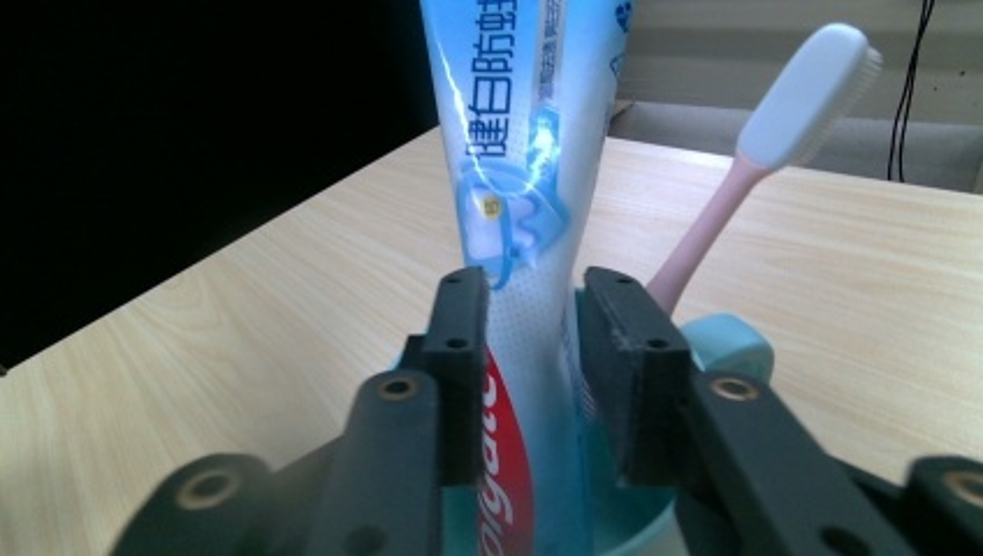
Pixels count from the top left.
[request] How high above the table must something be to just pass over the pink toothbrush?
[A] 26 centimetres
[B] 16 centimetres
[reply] [B] 16 centimetres
